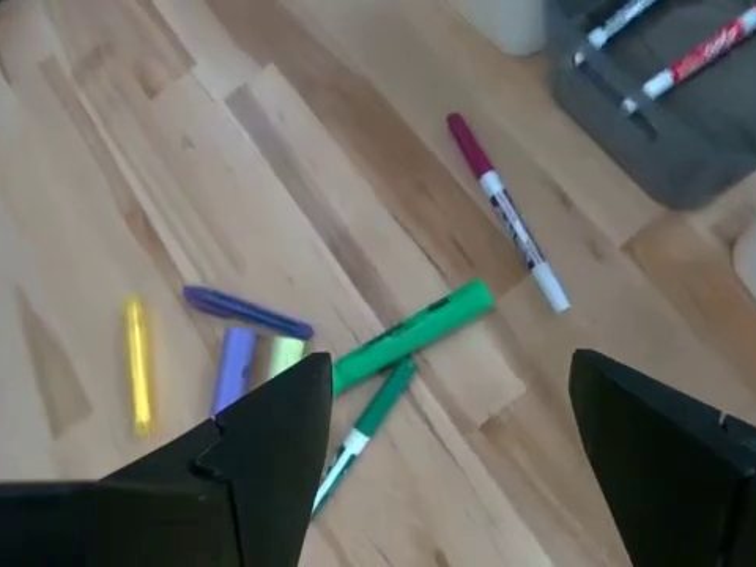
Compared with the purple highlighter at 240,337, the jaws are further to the right in the image.
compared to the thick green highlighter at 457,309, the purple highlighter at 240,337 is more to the left in this shot.
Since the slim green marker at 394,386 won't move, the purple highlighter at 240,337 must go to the right in the image to meet it.
